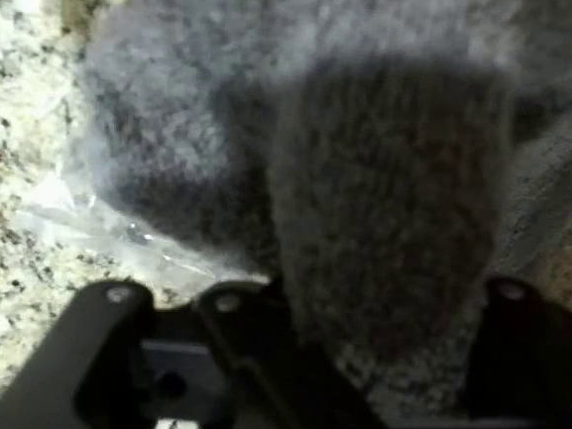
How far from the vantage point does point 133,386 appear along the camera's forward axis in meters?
0.101

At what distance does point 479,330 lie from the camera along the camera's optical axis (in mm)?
130

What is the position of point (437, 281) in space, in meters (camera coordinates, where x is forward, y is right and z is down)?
(0.124, 0.025, 0.011)

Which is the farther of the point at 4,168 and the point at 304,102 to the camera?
the point at 4,168

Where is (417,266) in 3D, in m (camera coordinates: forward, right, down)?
(0.123, 0.022, 0.009)

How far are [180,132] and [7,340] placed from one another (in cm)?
23.3

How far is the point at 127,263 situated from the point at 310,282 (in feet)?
0.686

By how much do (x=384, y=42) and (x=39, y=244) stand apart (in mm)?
238

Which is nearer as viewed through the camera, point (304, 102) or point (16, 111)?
point (304, 102)

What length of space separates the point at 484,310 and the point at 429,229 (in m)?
0.019

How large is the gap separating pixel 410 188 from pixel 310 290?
25mm

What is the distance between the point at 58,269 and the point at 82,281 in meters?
0.012

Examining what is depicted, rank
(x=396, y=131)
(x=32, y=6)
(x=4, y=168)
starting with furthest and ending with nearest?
(x=4, y=168) → (x=32, y=6) → (x=396, y=131)

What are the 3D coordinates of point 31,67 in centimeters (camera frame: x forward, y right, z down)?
(28.1, -10.1, -5.8)

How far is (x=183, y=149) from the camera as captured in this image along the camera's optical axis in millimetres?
144

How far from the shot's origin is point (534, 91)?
13.5 centimetres

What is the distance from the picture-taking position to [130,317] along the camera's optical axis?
11.5cm

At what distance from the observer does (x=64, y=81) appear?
28.5 cm

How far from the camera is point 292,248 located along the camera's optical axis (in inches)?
5.10

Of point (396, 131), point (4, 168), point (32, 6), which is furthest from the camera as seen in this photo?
point (4, 168)

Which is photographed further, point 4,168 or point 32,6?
point 4,168

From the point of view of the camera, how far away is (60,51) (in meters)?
0.280

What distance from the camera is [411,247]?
122 millimetres
